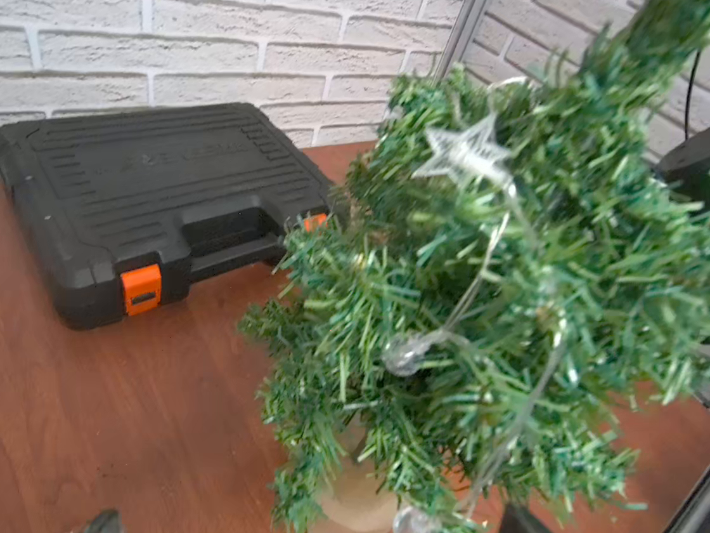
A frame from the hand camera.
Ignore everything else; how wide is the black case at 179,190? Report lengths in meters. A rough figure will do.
0.35 meters wide.
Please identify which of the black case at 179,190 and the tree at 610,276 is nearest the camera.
Closer: the tree
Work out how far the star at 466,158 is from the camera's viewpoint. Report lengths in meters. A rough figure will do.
Around 0.15 meters.
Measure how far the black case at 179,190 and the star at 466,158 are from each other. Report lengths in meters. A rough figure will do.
Somewhere around 0.39 meters.
